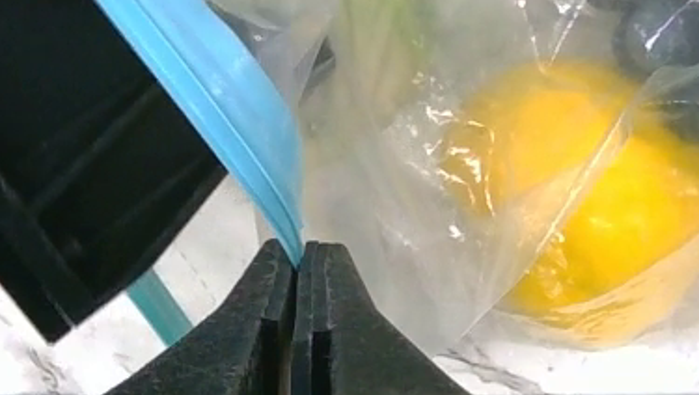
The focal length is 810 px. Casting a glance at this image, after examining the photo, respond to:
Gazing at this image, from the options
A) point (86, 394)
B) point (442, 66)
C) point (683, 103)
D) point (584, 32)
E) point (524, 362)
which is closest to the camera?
point (683, 103)

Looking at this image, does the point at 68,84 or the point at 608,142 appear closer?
the point at 68,84

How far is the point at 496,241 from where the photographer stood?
233 mm

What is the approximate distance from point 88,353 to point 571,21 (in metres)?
0.232

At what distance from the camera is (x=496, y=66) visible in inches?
9.25

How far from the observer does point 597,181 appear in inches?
8.19

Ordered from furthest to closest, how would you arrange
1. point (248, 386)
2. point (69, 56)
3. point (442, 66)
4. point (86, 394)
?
point (86, 394) > point (442, 66) > point (69, 56) > point (248, 386)

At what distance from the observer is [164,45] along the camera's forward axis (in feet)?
0.407

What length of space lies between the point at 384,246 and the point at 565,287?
0.066 meters

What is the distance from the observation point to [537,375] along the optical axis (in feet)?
0.877

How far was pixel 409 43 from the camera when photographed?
0.250 metres

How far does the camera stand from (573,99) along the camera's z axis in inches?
8.29

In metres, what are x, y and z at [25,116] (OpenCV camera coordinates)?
(-0.055, -0.014, 0.137)

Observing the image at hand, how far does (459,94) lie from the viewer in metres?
0.240

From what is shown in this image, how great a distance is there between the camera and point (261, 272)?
126 mm

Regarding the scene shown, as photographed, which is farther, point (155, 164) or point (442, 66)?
point (442, 66)

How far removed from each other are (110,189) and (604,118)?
0.406ft

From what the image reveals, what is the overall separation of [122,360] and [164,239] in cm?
19.5

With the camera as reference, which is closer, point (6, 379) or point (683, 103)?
point (683, 103)

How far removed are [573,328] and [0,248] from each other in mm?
170

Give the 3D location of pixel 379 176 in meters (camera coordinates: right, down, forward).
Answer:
(0.010, -0.007, 0.261)

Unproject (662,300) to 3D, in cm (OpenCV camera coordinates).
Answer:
(9.0, 2.9, 23.3)

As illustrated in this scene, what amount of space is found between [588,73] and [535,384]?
0.360ft
